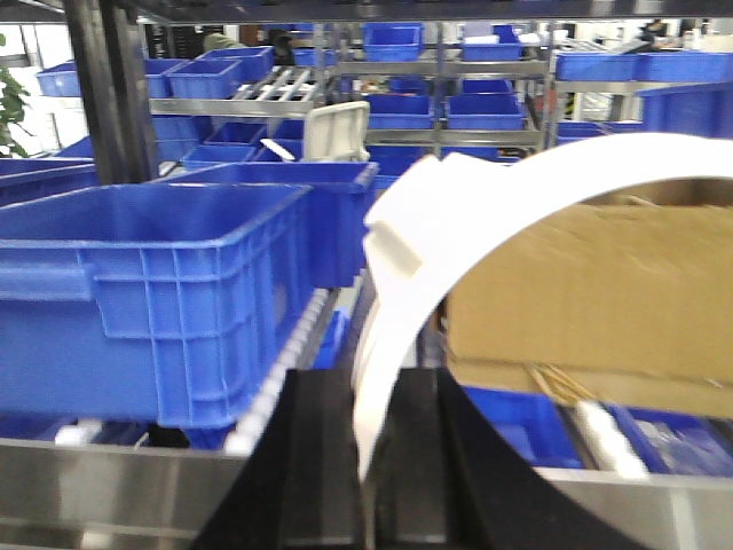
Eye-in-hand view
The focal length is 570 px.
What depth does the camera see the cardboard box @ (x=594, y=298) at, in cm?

The cardboard box @ (x=594, y=298) sits about 49.6 cm away.

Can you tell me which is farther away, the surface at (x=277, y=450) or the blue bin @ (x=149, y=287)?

Looks like the blue bin @ (x=149, y=287).

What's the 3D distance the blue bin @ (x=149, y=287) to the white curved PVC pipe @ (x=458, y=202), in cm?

Estimated: 37.7 cm.

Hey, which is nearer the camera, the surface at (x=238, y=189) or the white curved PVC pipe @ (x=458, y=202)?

That's the white curved PVC pipe @ (x=458, y=202).

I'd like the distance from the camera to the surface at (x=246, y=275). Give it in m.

I'd estimate 0.506 m.

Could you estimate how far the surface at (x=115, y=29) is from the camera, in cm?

Close to 106.0 cm.

